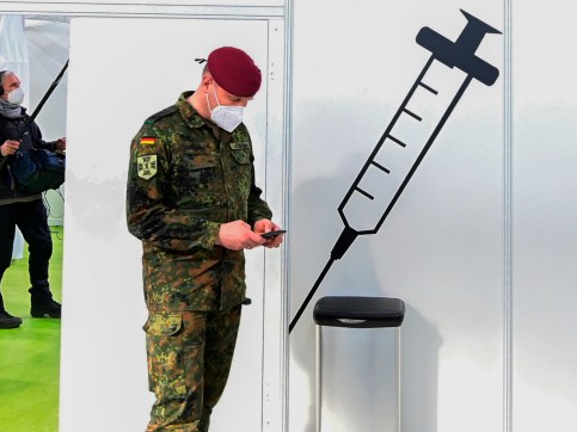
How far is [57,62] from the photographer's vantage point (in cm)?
1068

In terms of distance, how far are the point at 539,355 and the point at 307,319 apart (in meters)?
0.99

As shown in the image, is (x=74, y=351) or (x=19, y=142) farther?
(x=19, y=142)

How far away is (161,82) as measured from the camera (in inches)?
144

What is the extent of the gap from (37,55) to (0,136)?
17.8 feet

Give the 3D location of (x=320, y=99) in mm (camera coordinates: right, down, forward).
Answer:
(132, -491, 3702)

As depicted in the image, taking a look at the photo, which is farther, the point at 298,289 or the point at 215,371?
the point at 298,289

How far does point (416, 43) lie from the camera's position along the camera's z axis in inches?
148

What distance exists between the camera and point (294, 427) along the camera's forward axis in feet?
12.0

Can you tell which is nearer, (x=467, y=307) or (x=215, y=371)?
(x=215, y=371)

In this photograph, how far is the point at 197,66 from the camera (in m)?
3.67

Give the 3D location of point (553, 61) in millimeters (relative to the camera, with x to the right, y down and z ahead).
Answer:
(1109, -647, 3796)

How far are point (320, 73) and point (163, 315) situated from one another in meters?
1.62

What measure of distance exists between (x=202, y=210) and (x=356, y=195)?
1.31 meters

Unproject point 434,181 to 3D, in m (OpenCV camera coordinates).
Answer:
(0.61, -0.14, 3.74)

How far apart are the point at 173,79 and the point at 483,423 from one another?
6.46ft

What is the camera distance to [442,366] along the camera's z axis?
12.2 ft

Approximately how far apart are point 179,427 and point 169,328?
0.94 feet

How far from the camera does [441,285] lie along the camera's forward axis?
371 centimetres

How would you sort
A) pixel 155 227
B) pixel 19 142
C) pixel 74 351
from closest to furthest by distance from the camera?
pixel 155 227
pixel 74 351
pixel 19 142

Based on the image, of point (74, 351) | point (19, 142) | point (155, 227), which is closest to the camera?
point (155, 227)

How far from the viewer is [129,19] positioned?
365cm

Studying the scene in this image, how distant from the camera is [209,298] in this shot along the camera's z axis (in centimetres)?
249
